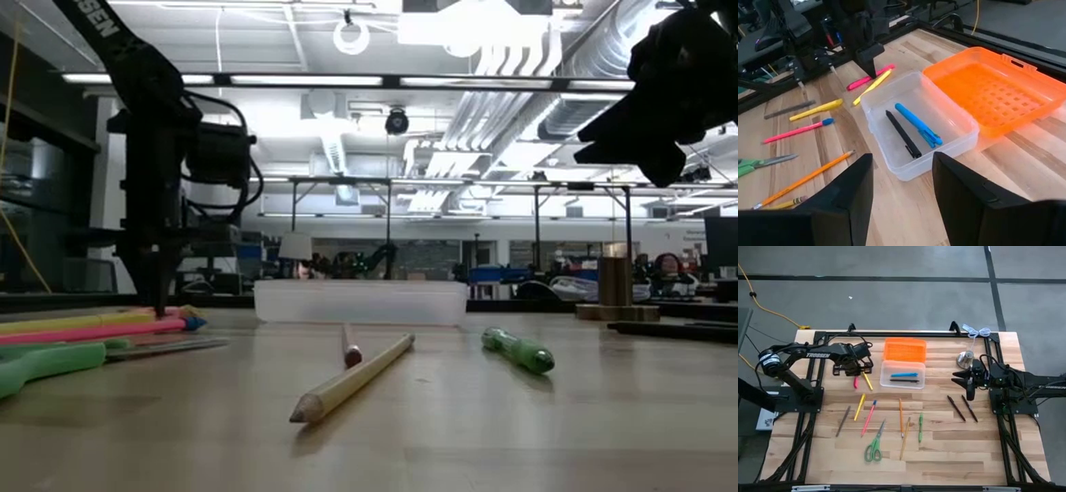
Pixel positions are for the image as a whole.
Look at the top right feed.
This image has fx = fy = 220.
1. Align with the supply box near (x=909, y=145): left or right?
Right.
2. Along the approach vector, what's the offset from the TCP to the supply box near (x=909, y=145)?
21.1 cm.
